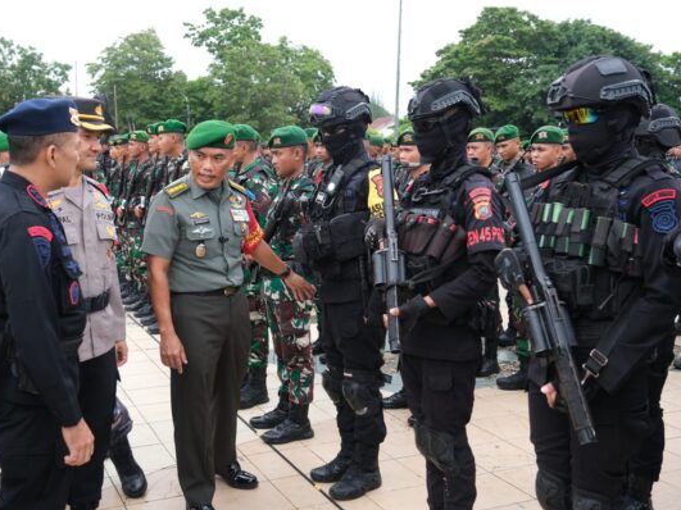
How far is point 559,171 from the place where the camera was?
9.70 ft

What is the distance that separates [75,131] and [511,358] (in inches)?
212

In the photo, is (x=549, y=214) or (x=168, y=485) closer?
(x=549, y=214)

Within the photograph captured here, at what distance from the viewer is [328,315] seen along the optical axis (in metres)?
4.15

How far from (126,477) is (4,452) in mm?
1700

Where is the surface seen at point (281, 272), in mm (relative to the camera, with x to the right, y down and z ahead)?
(-375, 110, 4288)

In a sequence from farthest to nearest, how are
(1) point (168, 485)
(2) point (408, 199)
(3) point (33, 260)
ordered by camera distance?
1. (1) point (168, 485)
2. (2) point (408, 199)
3. (3) point (33, 260)

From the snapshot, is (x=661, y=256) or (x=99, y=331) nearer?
(x=661, y=256)

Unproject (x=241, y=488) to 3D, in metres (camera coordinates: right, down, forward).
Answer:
(-0.60, 1.42, 4.08)

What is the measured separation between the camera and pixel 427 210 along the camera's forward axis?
327 centimetres

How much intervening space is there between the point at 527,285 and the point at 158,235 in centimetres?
193

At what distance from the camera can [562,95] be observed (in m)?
2.77

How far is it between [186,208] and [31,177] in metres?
1.18

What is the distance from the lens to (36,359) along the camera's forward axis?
230 cm

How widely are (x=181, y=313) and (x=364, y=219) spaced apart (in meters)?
1.20

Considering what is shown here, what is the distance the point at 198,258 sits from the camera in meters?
3.67

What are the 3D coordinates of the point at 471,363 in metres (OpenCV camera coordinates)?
(0.61, 0.51, 3.22)

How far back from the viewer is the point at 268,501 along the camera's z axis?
154 inches

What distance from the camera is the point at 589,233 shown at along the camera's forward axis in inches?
104

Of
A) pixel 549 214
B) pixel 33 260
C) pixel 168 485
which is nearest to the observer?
pixel 33 260

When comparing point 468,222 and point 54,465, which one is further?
point 468,222

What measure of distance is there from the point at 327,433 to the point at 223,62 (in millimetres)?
45133

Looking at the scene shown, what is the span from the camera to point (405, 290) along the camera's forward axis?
3294 millimetres
